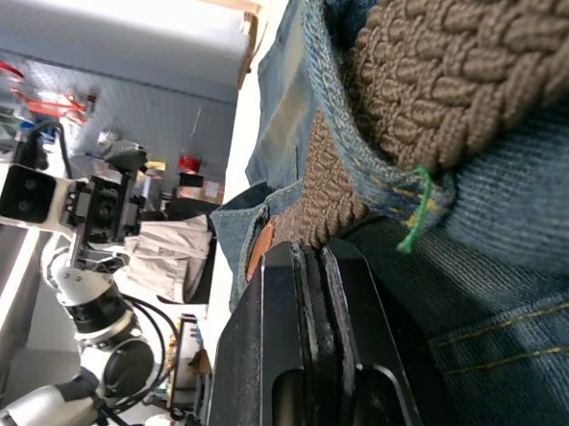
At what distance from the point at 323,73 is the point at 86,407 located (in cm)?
42.1

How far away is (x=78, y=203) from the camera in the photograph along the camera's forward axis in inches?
11.00

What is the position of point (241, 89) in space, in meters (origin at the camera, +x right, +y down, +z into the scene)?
(-0.102, -0.289, 0.869)

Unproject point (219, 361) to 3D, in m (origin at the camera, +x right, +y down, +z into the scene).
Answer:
(-0.012, 0.027, 0.067)

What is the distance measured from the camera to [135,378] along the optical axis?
404 millimetres

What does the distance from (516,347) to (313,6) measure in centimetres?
8.6

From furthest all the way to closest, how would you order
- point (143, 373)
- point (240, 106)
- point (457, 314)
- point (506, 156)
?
point (240, 106) → point (143, 373) → point (457, 314) → point (506, 156)

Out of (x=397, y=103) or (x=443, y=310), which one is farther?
(x=443, y=310)

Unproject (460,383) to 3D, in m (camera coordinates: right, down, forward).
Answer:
(0.040, 0.039, 0.085)

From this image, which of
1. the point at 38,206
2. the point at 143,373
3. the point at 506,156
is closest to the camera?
the point at 506,156

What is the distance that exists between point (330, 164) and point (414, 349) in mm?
44

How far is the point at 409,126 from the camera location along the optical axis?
0.199 ft

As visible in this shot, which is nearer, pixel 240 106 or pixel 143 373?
pixel 143 373

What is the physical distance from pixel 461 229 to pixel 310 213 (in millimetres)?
39

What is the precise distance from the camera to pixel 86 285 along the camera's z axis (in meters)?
0.36

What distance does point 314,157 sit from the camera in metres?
0.10

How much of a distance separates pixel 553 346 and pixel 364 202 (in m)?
0.04

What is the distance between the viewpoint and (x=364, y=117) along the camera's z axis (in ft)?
0.23

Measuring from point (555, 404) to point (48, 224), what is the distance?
306mm

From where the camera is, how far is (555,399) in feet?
0.22

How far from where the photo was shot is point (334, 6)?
0.08 metres

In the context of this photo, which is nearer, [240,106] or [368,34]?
[368,34]

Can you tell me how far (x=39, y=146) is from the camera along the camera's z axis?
0.27 m
